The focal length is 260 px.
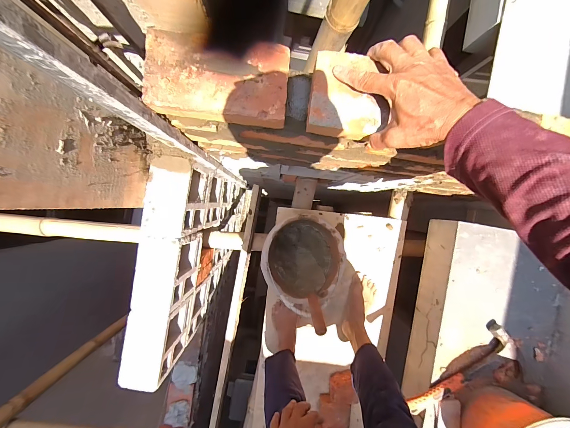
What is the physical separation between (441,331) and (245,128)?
699mm

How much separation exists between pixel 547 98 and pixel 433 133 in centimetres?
58.4

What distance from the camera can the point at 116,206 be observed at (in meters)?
0.540

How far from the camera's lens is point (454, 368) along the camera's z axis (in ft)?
2.161

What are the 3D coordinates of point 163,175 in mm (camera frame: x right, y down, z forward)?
(-297, -93, 625)

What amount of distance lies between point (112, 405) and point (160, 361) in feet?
2.466

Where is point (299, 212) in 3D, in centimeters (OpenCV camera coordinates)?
(5.1, -0.6, 87.1)

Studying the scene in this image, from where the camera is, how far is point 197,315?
953 mm

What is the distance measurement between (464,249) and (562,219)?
0.508m

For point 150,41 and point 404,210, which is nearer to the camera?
point 150,41

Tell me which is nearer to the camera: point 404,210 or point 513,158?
point 513,158

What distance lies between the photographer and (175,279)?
2.184ft

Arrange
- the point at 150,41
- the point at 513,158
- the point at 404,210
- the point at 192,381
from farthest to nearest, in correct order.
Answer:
the point at 192,381, the point at 404,210, the point at 150,41, the point at 513,158

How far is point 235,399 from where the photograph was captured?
169.9 cm

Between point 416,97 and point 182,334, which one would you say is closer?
point 416,97

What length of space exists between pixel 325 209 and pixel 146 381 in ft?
2.328

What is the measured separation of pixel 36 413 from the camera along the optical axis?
103.8 centimetres

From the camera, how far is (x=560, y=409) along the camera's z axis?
24.97 inches

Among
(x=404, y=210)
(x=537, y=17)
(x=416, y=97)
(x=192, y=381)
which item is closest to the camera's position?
(x=416, y=97)

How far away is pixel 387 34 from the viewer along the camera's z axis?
1951mm

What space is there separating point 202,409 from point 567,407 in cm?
136.4

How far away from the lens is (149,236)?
2.084 ft

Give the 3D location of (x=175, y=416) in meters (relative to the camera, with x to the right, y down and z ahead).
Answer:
(-0.439, 0.813, 1.027)
